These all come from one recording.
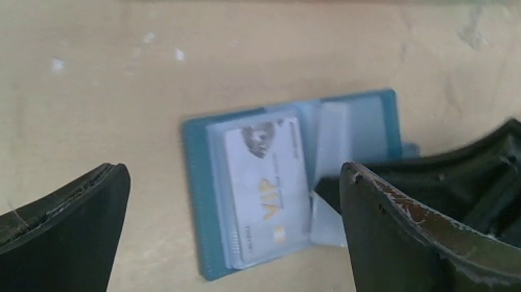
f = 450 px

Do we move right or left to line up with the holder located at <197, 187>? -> left
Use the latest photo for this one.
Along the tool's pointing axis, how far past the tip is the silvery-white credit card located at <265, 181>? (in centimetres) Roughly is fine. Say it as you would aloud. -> eight centimetres
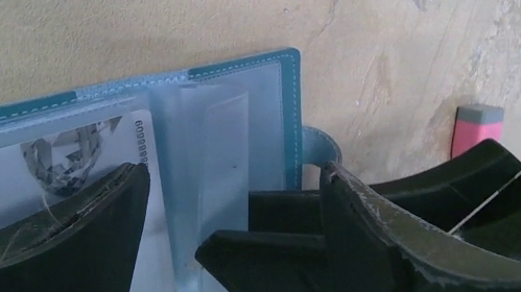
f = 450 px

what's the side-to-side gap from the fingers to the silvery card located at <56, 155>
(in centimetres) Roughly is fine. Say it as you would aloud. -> five centimetres left
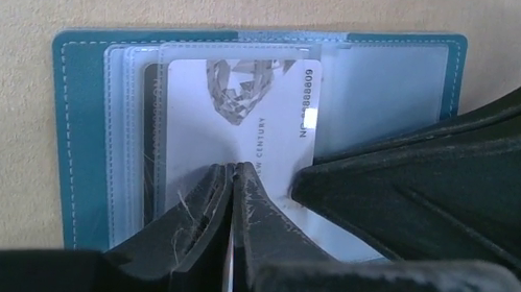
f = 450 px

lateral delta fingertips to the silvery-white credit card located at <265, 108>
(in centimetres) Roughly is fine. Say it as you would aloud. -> one centimetre right
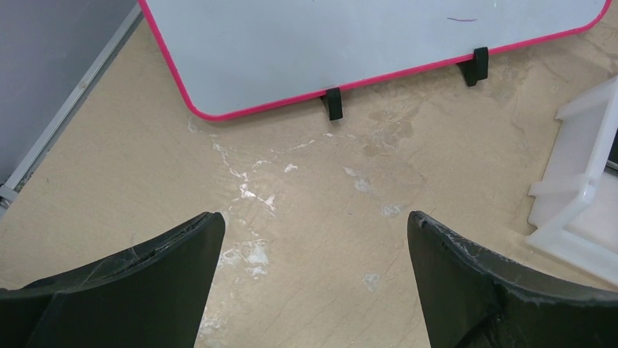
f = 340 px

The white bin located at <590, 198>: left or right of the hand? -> right
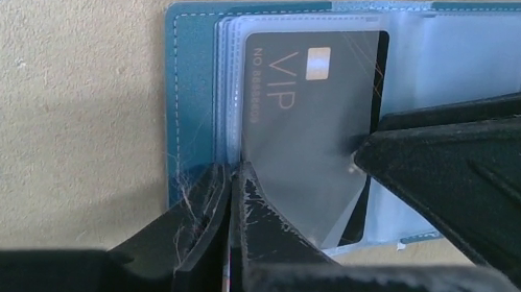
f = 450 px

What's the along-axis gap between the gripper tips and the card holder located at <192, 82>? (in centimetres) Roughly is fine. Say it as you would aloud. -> two centimetres
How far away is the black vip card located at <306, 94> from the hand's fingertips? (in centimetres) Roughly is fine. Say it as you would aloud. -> four centimetres
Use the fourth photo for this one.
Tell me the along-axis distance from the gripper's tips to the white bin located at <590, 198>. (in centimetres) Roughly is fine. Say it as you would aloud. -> seven centimetres
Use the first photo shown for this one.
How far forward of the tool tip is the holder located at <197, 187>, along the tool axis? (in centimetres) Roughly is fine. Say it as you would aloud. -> seven centimetres
